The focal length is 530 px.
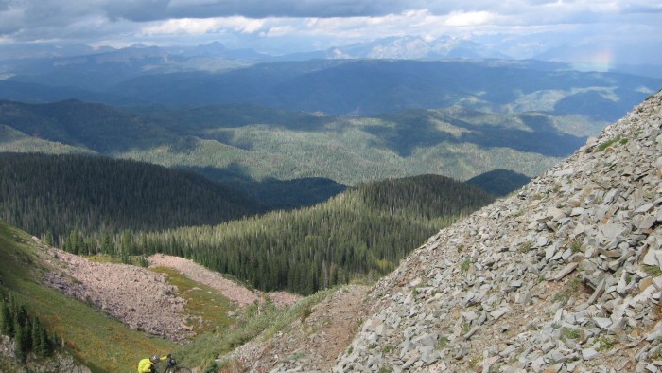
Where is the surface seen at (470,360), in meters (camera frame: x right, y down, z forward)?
(5.31, 6.60, 20.08)

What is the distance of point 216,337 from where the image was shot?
46.2m

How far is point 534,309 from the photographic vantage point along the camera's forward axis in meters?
20.8

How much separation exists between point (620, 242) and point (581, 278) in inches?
77.0

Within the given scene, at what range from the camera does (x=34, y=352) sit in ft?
185

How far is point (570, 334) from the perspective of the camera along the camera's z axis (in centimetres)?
1773

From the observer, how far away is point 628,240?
19.5m

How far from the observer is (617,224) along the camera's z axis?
817 inches

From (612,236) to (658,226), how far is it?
1701 millimetres

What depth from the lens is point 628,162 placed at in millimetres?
24940

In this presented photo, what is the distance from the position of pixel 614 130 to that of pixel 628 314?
793 inches

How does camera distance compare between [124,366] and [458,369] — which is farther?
[124,366]

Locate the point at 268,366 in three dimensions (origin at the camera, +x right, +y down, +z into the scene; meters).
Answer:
(-3.50, 10.03, 29.42)

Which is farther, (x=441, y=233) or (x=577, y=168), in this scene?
(x=441, y=233)

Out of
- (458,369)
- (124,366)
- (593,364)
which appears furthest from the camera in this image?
(124,366)

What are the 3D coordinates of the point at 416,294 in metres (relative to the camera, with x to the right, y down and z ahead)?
(4.52, 5.71, 27.88)

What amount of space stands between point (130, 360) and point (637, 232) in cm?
6393

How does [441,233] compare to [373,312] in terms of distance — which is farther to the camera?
[441,233]

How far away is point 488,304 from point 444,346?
2.71 meters

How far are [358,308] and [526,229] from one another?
11.8 meters

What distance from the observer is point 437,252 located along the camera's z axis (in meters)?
32.6

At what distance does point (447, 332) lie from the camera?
22.7 m

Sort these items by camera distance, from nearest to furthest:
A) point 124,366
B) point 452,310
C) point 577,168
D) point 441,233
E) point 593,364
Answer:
point 593,364, point 452,310, point 577,168, point 441,233, point 124,366
